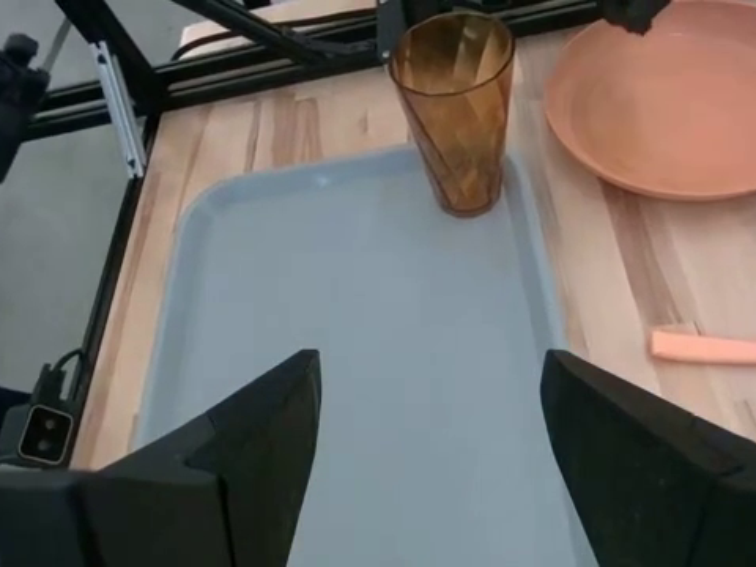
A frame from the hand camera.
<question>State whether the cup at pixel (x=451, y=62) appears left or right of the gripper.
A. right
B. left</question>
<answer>A</answer>
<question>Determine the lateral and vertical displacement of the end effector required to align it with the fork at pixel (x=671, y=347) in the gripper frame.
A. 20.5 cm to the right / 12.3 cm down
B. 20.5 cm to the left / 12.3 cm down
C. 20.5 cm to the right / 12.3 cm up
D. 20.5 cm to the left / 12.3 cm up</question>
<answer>A</answer>
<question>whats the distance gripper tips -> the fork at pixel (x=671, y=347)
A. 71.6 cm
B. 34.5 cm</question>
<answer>B</answer>
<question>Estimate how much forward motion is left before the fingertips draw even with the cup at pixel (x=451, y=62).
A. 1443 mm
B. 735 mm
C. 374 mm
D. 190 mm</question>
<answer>C</answer>
